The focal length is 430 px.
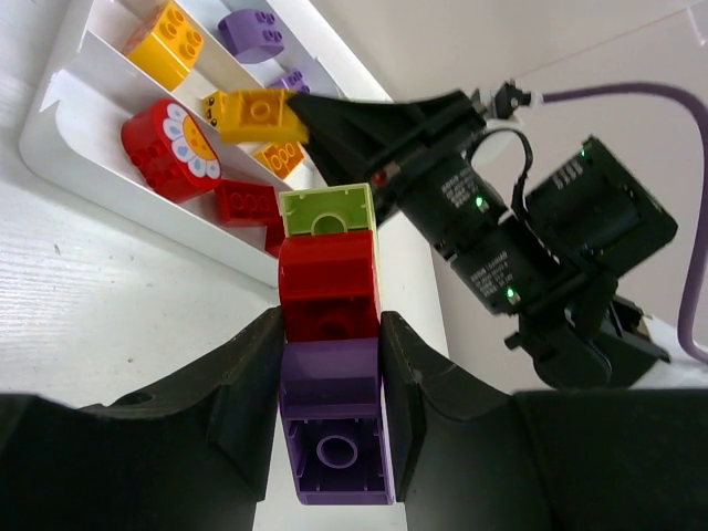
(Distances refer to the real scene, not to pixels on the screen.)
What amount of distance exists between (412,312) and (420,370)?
1.944ft

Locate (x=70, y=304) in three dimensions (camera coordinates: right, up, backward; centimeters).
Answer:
(-15.3, -1.8, -22.9)

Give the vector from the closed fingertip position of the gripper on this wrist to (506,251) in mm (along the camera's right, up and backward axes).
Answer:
(100, 29, -123)

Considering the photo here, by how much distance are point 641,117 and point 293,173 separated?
25.30 inches

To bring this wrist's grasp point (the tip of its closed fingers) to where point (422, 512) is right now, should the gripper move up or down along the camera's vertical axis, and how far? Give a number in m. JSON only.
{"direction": "down", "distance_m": 0.025}

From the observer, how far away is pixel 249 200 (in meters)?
0.344

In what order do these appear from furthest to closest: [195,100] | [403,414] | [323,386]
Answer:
[195,100], [323,386], [403,414]

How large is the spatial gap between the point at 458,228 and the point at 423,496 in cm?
23.1

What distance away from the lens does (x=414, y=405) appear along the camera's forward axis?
0.075m

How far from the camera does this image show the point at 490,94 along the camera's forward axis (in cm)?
33.5

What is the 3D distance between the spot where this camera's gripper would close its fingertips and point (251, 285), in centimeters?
22.4

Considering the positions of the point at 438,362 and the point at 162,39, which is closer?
the point at 438,362

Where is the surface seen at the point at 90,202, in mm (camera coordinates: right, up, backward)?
(-156, 40, -251)

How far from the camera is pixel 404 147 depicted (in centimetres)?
27.7

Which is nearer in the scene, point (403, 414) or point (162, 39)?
point (403, 414)

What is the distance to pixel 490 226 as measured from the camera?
0.904 ft

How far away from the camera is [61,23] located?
259 millimetres

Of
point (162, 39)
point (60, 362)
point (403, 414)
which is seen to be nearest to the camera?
point (403, 414)

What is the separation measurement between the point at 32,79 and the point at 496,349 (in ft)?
2.476

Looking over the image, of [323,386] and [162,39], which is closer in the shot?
[323,386]

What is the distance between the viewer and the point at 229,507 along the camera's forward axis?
0.261ft

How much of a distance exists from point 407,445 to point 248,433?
0.035 m

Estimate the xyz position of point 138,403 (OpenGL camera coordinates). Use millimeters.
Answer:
(-36, -22, -71)

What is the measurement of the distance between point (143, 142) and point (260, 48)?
17.5 cm

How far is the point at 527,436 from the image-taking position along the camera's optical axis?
36 mm

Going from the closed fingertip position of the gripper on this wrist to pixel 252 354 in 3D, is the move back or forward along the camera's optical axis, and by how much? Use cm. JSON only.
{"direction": "back", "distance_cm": 4.8}

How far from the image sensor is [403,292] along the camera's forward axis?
0.661 m
